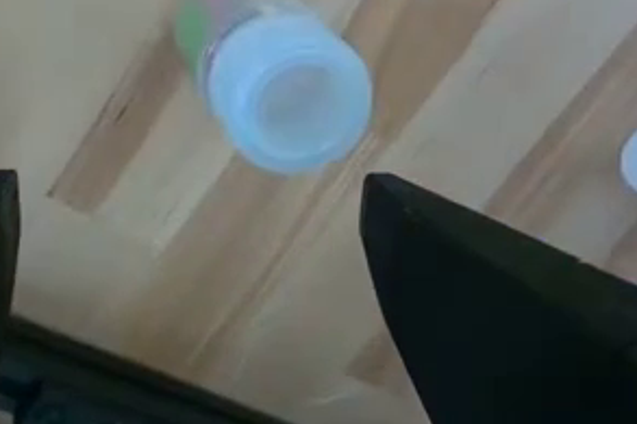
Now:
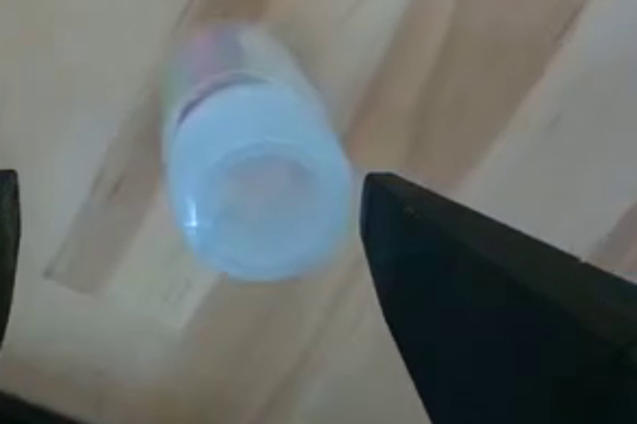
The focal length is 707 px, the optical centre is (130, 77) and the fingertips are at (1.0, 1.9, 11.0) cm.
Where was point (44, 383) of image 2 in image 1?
[39, 301]
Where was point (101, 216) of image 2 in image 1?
[105, 139]
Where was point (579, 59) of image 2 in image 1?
[505, 23]
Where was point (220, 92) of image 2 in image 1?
[253, 19]
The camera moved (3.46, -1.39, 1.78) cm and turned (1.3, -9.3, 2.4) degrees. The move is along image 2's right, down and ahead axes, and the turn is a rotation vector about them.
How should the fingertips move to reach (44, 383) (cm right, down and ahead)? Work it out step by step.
In image 1: (39, 301)
Lens distortion: small
With the camera's turn undone = (39, 301) rotated by (-1.3, 9.3, -2.4) degrees = (164, 318)
Parallax in x = 164 − 44 = 120 px
Pixels from centre = 164 − 130 = 34 px
Depth = (focal length × move right − pixels from centre × move ahead) ÷ parallax = (707 × 3.46 − 34 × 1.78) ÷ 120 = (2446.22 − 60.52) ÷ 120 = 2385.7 ÷ 120 = 19.9 cm
Right of the camera = (x − centre x) × depth ÷ focal length = (44 − 130) × 19.9 ÷ 707 = -2.4 cm
Down from the camera = (y − centre y) × depth ÷ focal length = (383 − 77) × 19.9 ÷ 707 = 8.6 cm
From the fingertips = (right, down, depth) − fingertips = (-2.4, 8.6, 19.9) − (1.0, 1.9, 11.0) = (-3.4, 6.7, 8.9) cm
Between the fingers? no
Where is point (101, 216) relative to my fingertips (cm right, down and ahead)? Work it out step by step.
In image 1: (105, 139)
Lens distortion: small
With the camera's turn undone = (105, 139) rotated by (-1.3, 9.3, -2.4) degrees = (223, 154)
Parallax in x = 223 − 101 = 122 px
Pixels from centre = 223 − 130 = 93 px
Depth = (focal length × move right − pixels from centre × move ahead) ÷ parallax = (707 × 3.46 − 93 × 1.78) ÷ 122 = (2446.22 − 165.54) ÷ 122 = 2280.68 ÷ 122 = 18.7 cm
Right of the camera = (x − centre x) × depth ÷ focal length = (101 − 130) × 18.7 ÷ 707 = -0.8 cm
Down from the camera = (y − centre y) × depth ÷ focal length = (216 − 77) × 18.7 ÷ 707 = 3.7 cm
From the fingertips = (right, down, depth) − fingertips = (-0.8, 3.7, 18.7) − (1.0, 1.9, 11.0) = (-1.8, 1.8, 7.7) cm
Between the fingers? no
